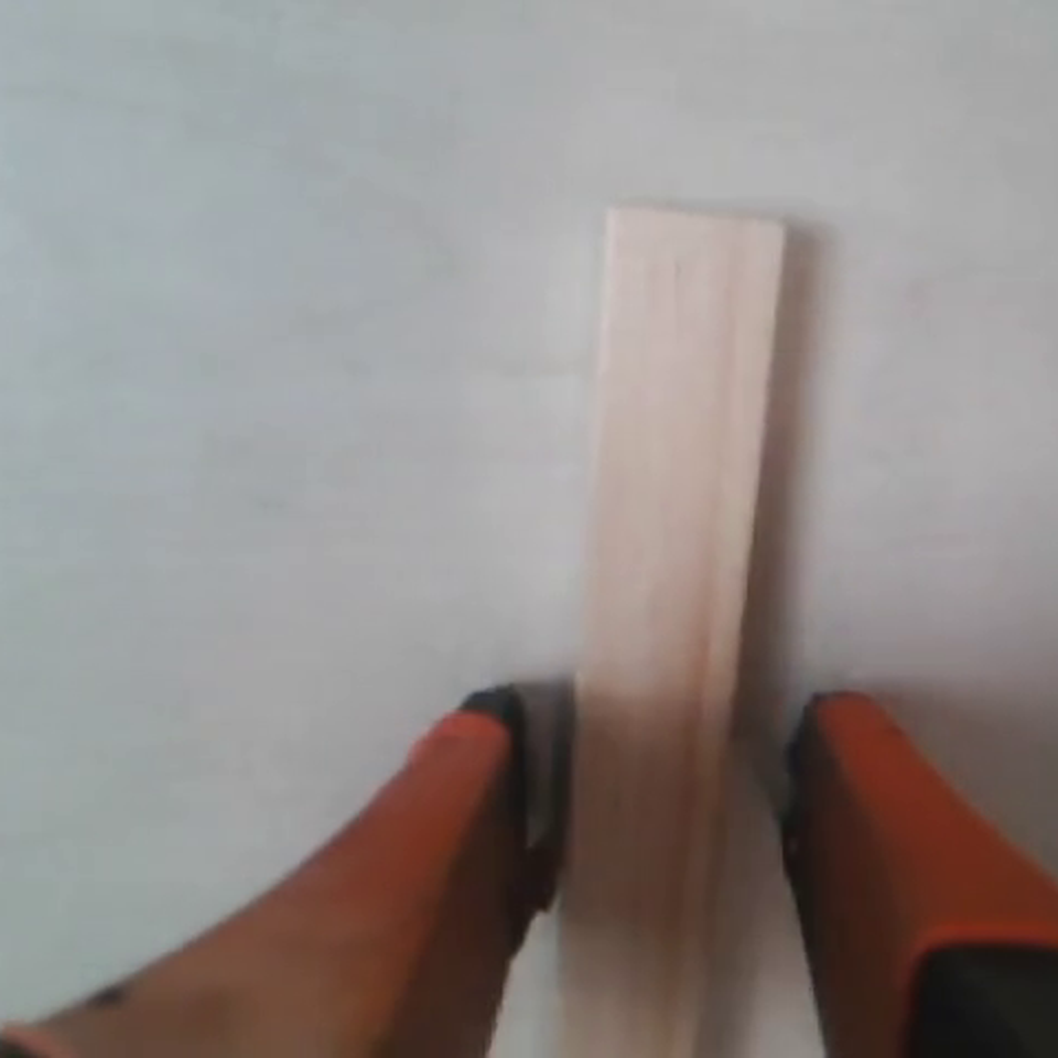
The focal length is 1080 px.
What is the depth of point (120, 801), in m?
0.124
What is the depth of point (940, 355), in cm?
11.7
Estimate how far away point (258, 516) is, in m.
0.117
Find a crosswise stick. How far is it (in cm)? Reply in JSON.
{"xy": [693, 281], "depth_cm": 10.3}
